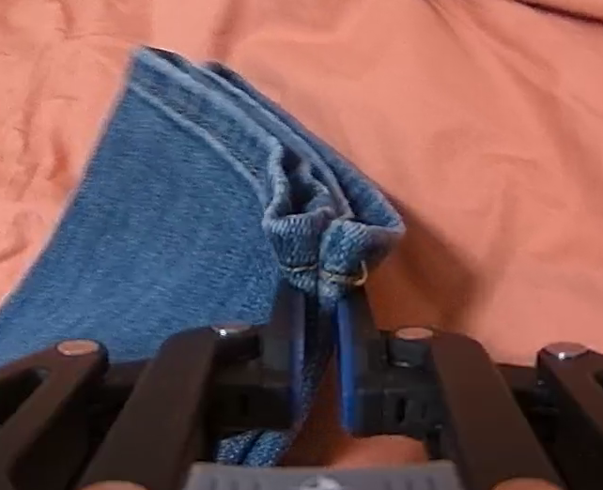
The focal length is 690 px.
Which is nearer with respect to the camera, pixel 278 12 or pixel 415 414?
pixel 415 414

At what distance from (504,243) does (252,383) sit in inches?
4.11

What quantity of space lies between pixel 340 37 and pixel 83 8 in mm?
246

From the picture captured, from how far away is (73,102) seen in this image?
358 mm

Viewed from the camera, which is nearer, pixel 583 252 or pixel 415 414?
pixel 415 414

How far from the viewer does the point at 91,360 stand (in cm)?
8.8

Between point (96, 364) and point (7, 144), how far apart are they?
0.350 m

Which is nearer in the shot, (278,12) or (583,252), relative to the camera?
(583,252)

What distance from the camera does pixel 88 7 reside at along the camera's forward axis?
40.8 centimetres

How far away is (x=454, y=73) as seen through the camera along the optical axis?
211 millimetres

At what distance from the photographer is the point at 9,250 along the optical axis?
0.331m

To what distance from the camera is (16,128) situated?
399 millimetres

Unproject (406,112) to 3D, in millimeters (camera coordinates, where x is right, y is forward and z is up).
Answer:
(32, 212, 41)

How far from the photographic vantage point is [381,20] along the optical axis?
0.234 metres

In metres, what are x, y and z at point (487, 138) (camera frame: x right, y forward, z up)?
(0.053, 0.195, 0.030)

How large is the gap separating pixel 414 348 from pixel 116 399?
42 mm

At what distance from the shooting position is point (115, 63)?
338 mm

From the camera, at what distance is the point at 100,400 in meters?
0.086

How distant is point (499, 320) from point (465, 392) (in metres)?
0.094

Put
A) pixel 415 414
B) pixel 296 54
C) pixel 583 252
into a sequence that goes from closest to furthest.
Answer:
pixel 415 414 → pixel 583 252 → pixel 296 54

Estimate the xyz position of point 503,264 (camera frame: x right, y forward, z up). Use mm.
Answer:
(52, 176, -6)

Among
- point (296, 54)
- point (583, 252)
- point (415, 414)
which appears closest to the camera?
point (415, 414)

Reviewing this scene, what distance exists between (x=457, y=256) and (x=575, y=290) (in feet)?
0.113
